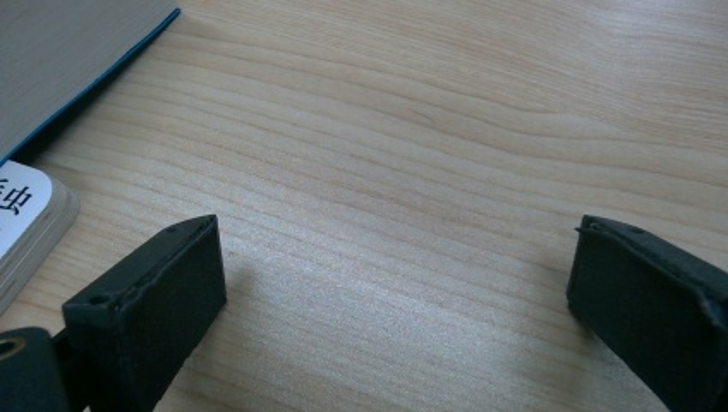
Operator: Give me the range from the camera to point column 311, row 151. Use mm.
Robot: 118 mm
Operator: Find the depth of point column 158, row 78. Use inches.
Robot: 5.2 in
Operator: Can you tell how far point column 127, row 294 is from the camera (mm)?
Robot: 56 mm
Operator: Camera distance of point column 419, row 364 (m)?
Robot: 0.090 m
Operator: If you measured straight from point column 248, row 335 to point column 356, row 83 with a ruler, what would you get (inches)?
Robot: 3.5 in
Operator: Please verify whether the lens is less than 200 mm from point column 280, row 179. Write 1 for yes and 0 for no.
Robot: 1
